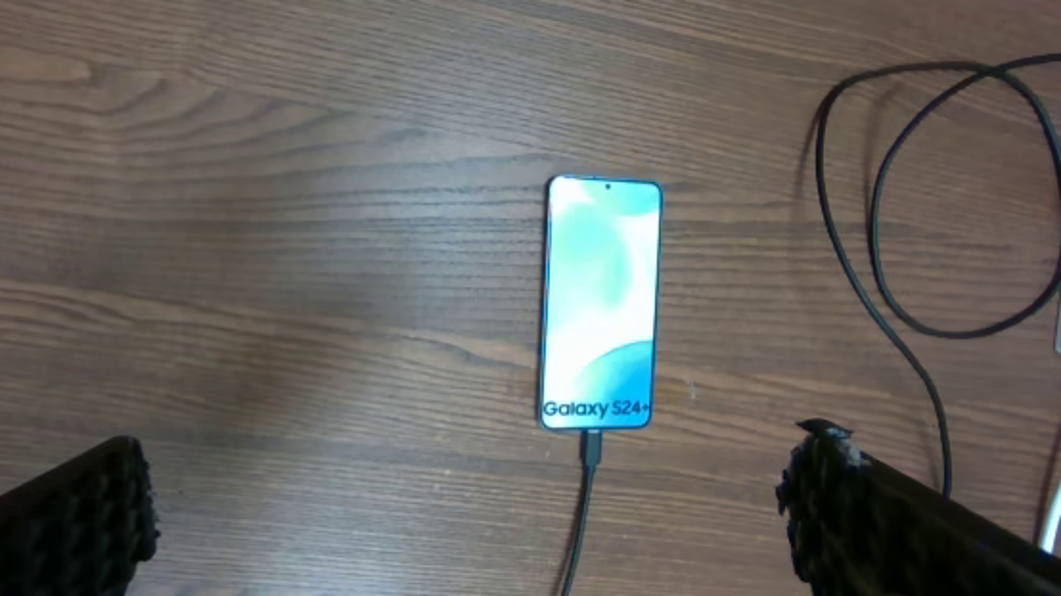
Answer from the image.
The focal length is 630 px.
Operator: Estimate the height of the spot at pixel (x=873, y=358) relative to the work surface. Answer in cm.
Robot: 0.0 centimeters
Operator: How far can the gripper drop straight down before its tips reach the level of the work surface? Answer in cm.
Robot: 27.8 centimeters
